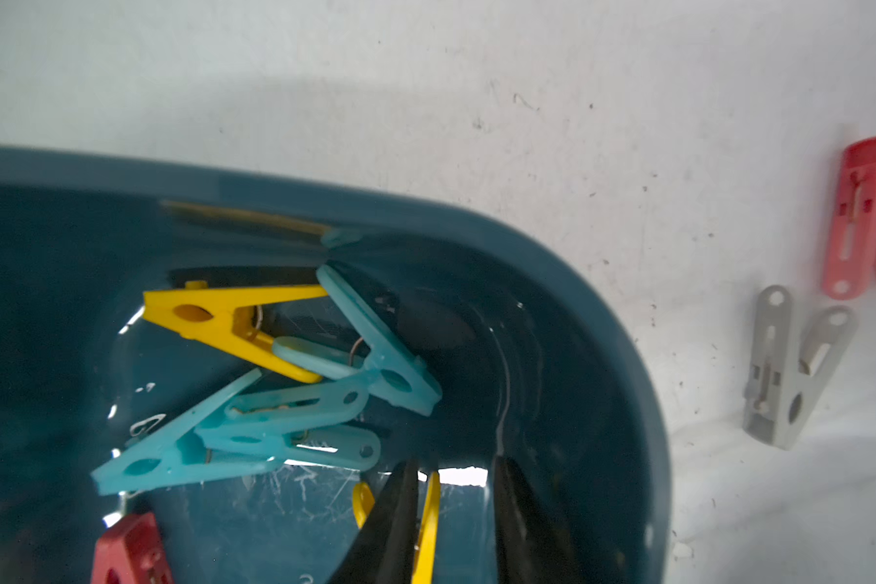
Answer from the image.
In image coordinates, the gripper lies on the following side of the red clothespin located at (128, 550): right.
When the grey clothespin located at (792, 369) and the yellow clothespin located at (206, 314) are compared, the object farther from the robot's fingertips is the grey clothespin.
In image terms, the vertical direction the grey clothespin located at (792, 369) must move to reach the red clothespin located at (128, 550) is down.
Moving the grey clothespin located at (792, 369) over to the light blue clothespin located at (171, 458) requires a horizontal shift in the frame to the left.
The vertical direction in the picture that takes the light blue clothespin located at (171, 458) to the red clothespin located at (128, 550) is down.
